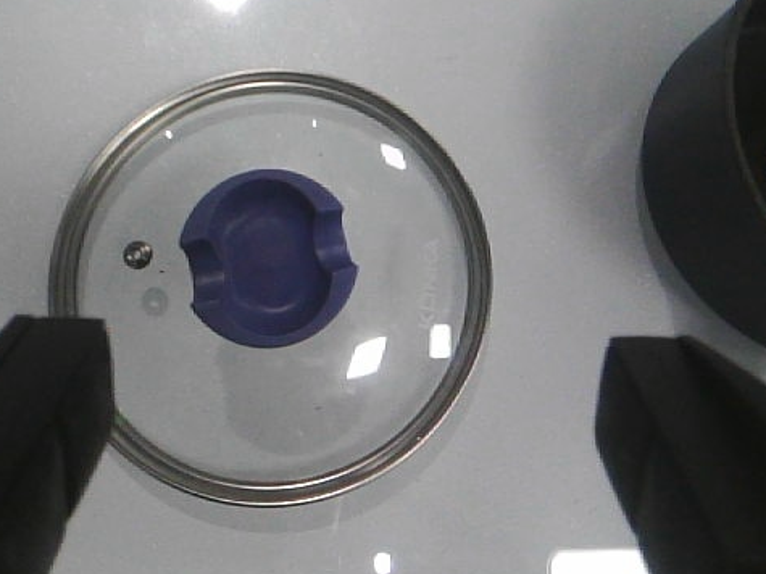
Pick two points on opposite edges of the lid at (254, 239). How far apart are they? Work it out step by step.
Actual size ≈ 17.1 cm
Opposite edges: (185, 92), (367, 479)
Apparent size = √((367 − 185)² + (479 − 92)²) = 428 px
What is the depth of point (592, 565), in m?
0.306
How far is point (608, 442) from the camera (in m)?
0.109
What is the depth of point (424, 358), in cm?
32.0
